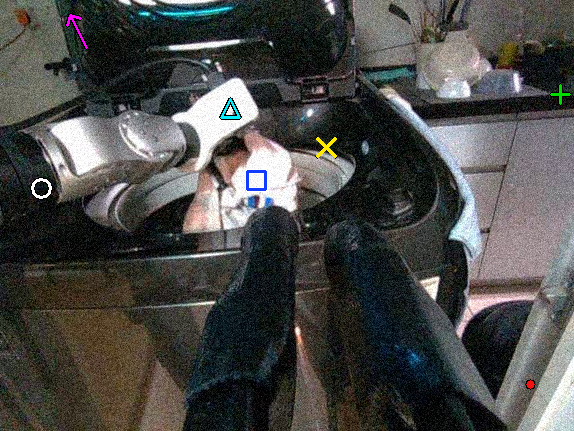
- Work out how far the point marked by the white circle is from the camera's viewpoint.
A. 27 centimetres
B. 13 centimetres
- A.
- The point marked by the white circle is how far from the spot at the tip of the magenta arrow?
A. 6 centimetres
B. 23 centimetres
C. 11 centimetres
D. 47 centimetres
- D.
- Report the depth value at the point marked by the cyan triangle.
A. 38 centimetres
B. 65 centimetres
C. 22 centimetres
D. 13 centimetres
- A.
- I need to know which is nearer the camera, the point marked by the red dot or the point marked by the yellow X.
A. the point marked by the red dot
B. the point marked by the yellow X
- A.
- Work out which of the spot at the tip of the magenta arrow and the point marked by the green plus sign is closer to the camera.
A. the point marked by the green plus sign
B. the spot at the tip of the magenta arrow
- B.
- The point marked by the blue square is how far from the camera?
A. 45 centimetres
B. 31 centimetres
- A.
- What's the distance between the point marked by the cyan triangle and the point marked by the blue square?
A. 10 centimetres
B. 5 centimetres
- A.
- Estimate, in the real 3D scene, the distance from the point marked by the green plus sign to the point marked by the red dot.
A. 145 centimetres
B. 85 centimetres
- B.
